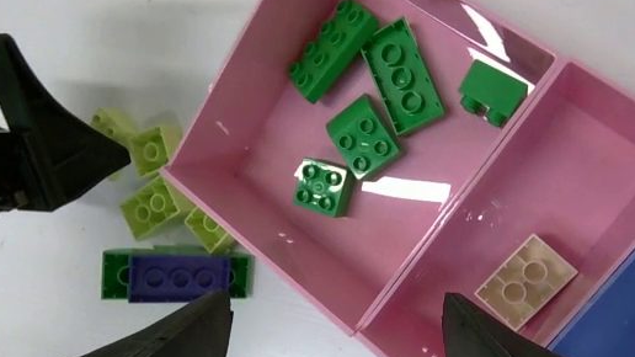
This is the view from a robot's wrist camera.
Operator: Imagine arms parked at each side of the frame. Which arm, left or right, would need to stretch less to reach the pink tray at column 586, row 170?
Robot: Right
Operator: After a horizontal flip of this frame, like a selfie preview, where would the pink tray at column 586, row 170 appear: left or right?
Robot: Left
